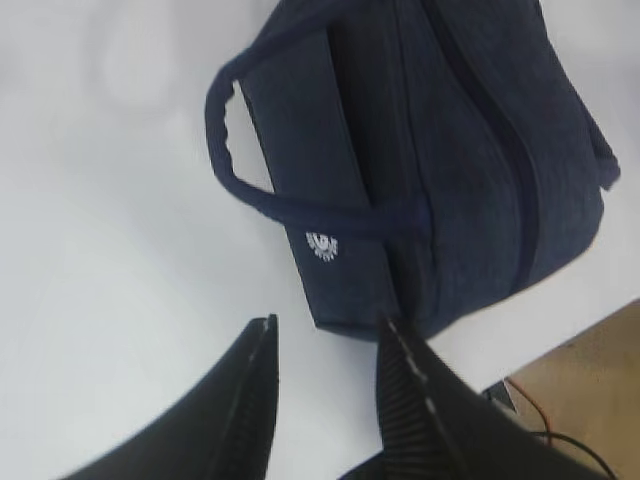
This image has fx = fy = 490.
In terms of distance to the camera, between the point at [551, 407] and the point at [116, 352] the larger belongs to the point at [551, 407].
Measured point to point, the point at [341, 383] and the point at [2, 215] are 305 mm apart.
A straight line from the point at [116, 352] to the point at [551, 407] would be 1337 mm long.
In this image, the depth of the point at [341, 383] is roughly 423 mm.
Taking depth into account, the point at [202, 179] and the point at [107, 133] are 84 mm apart.
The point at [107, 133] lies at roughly 407 mm from the camera.
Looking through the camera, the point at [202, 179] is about 417 mm away.
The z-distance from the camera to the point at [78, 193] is 399 mm.
